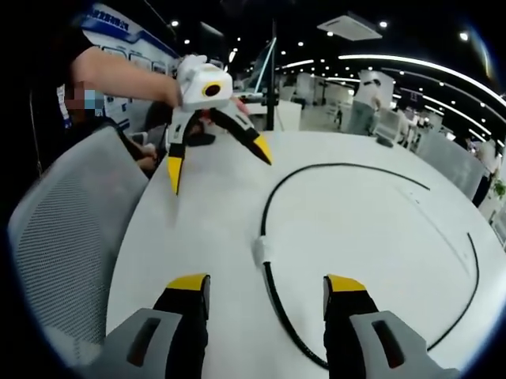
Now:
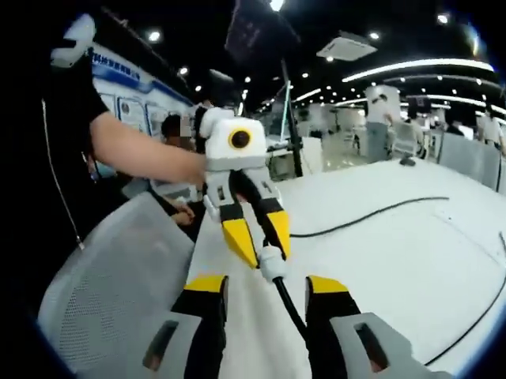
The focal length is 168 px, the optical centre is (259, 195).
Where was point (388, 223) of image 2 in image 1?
[353, 187]
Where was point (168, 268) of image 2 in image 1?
[120, 207]
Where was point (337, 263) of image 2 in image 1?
[289, 213]
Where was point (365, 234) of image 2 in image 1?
[326, 191]
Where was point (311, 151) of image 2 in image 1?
[290, 115]
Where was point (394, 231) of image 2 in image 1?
[359, 195]
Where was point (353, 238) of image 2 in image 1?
[312, 192]
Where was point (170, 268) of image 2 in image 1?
[122, 207]
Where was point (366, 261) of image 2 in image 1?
[322, 217]
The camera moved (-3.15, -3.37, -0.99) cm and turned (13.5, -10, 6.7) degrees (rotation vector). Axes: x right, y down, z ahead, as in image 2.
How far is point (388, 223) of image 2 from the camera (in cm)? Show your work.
Same point in image 1: (353, 187)
Lens distortion: too large to triangulate
Depth by eye ~ 25.9 cm
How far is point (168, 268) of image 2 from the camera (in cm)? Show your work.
Same point in image 1: (120, 207)
Lens distortion: too large to triangulate
Depth by eye ~ 25.9 cm
